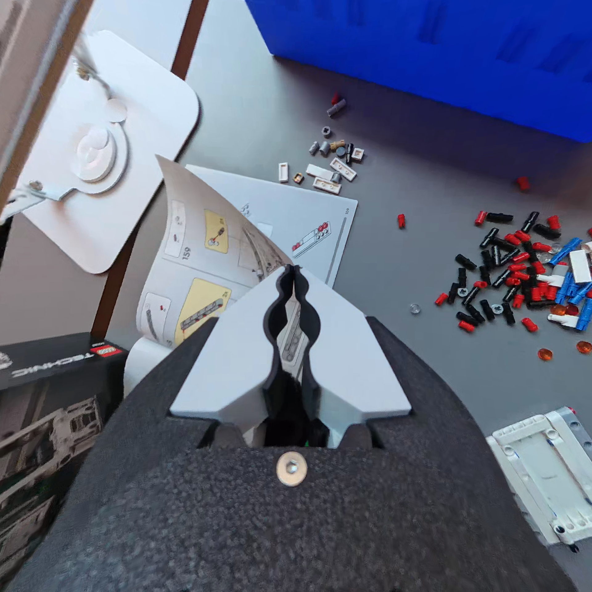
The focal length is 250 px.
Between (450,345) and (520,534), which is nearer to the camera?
(520,534)

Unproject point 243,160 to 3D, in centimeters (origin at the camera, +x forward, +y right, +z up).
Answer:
(23.9, -5.0, 13.0)

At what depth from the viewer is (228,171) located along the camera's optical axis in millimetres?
243

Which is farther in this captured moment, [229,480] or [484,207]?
[484,207]

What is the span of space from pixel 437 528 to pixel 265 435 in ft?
0.658

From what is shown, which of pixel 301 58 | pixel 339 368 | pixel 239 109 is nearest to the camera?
pixel 339 368

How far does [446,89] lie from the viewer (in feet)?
0.609

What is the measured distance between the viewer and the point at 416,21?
0.474 feet

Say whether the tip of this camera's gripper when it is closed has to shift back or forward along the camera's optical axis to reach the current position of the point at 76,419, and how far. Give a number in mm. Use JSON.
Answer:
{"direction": "forward", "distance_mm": 80}

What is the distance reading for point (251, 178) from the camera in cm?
23.7

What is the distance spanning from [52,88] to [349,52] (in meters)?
0.198

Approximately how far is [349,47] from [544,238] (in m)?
0.205

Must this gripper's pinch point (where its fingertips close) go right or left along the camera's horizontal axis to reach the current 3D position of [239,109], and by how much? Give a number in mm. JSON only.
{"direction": "left", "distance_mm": 54}

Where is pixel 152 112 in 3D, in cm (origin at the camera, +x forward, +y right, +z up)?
(25.3, -14.7, 18.8)

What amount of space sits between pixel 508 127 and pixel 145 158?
0.327 meters

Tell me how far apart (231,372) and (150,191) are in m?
0.261

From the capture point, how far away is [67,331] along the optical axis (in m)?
0.294

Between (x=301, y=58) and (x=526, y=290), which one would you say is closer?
(x=526, y=290)

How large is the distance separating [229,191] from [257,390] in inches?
8.75

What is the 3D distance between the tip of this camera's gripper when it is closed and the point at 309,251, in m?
0.080

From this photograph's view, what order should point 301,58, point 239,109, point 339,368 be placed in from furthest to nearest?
point 239,109
point 301,58
point 339,368

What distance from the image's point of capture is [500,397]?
0.654 feet

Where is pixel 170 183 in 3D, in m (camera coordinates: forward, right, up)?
(0.219, -0.111, 0.099)

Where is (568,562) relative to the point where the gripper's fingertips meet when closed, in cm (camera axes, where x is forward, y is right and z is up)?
(4.0, 21.1, -22.1)

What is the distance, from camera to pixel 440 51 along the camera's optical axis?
157 mm

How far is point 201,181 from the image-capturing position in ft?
0.627

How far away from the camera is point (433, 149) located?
20.3 centimetres
